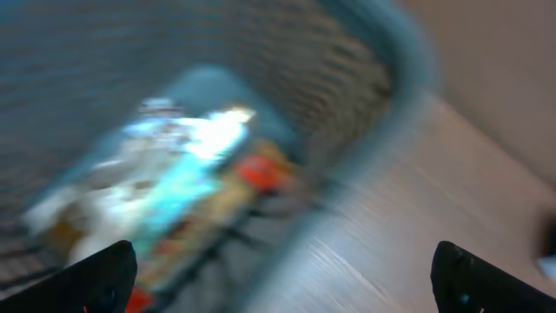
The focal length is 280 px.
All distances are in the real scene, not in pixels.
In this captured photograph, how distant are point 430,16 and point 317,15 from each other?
1.117 feet

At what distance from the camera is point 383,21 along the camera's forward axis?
0.722 ft

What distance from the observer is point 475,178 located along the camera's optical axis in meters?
0.533

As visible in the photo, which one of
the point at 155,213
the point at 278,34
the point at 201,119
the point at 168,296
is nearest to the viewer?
the point at 278,34

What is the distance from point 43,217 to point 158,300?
0.191 meters

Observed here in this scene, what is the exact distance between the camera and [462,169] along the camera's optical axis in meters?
0.534

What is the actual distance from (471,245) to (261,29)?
0.501m

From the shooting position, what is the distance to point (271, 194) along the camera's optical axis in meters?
0.399

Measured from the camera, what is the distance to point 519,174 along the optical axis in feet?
1.814

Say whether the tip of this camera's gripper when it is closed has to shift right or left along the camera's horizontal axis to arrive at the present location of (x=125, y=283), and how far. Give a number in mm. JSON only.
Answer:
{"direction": "left", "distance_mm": 48}

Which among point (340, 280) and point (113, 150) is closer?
point (113, 150)

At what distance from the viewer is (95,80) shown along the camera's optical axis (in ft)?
1.059

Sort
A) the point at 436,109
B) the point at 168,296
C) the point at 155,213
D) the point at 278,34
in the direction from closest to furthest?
the point at 278,34 → the point at 168,296 → the point at 155,213 → the point at 436,109

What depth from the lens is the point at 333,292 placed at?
17.15 inches

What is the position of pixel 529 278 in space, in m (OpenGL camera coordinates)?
(0.445, -0.215, -0.497)

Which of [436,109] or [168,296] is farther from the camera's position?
[436,109]

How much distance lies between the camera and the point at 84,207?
37.2 cm

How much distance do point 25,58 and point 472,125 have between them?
2.267ft

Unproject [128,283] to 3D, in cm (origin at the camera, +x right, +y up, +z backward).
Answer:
(-4.9, -4.1, -9.1)

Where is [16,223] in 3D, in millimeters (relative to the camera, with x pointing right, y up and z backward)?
(-324, -81, -346)

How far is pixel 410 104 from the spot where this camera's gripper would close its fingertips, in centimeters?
17.6

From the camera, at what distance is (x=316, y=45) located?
0.280 m

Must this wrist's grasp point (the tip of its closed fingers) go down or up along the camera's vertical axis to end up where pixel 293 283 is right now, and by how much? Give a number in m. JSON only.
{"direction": "down", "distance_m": 0.158}

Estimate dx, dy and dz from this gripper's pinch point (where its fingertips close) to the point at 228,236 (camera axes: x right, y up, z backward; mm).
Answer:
(-66, -71, -282)

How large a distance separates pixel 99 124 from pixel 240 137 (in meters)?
0.192

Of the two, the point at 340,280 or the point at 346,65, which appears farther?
the point at 340,280

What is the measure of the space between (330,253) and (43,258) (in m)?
0.388
